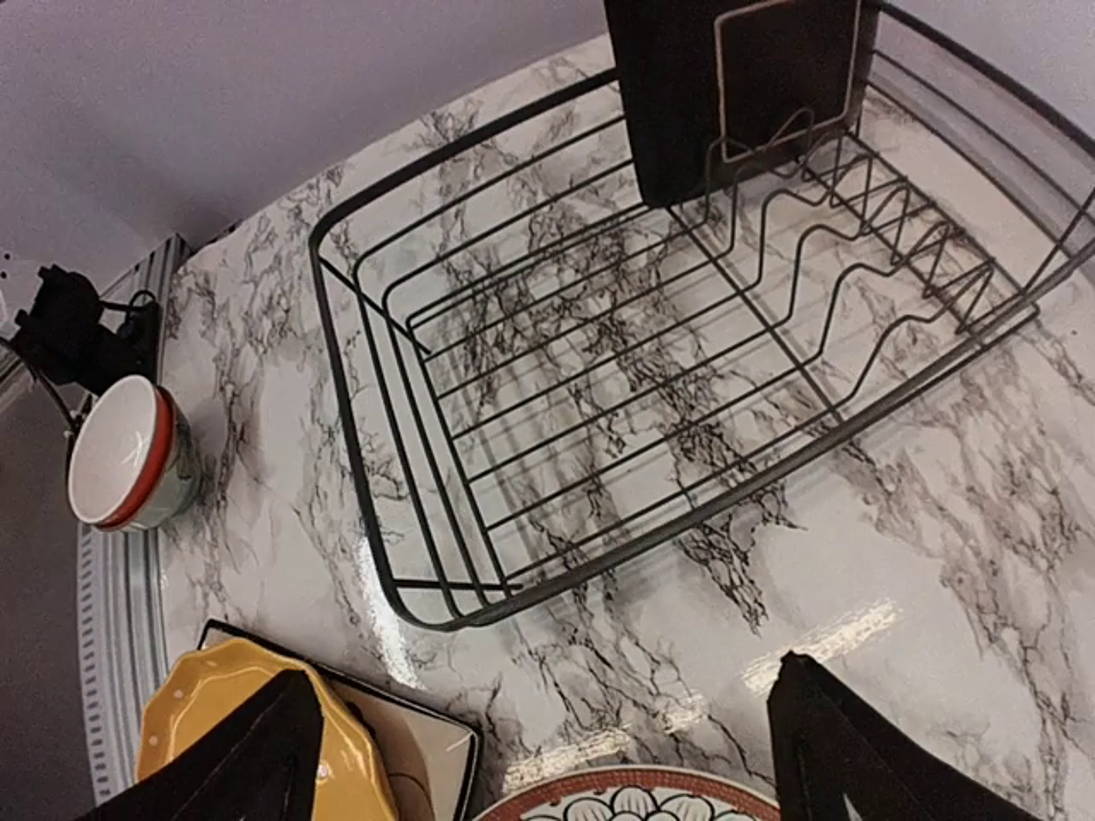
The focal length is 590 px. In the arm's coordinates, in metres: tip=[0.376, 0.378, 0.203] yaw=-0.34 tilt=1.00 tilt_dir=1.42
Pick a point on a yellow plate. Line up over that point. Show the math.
Yellow plate: at (214, 679)
Where the gripper would land: (652, 699)
Gap right in the image ≈ -0.252 m
Gap up in the image ≈ 0.000 m
Image right, in the arm's axes = (cos(yaw), sin(yaw)) = (cos(-0.34), sin(-0.34)) = (0.943, -0.333)
Image up, in the arm's axes = (-sin(yaw), cos(yaw)) = (0.333, 0.943)
Move = gap right × image right + gap up × image up = -0.252 × (0.943, -0.333) + 0.000 × (0.333, 0.943) = (-0.238, 0.084) m
New position = tip + move = (0.376, 0.378) + (-0.238, 0.084) = (0.138, 0.462) m
Length of the move = √((-0.238)² + 0.084²) = 0.252 m
Lined up already (within 0.02 m)? 0.252 ≥ 0.02, so no
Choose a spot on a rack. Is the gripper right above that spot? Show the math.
Rack: at (599, 368)
Where the gripper would land: (652, 699)
Gap right in the image ≈ -0.016 m
Gap up in the image ≈ 0.190 m
Image right, in the arm's axes = (cos(yaw), sin(yaw)) = (cos(-0.34), sin(-0.34)) = (0.943, -0.333)
Image up, in the arm's axes = (-sin(yaw), cos(yaw)) = (0.333, 0.943)
Move = gap right × image right + gap up × image up = -0.016 × (0.943, -0.333) + 0.190 × (0.333, 0.943) = (0.048, 0.184) m
New position = tip + move = (0.376, 0.378) + (0.048, 0.184) = (0.424, 0.562) m
Length of the move = √(0.048² + 0.184²) = 0.190 m
Lined up (within 0.02 m)? 0.190 ≥ 0.02, so no
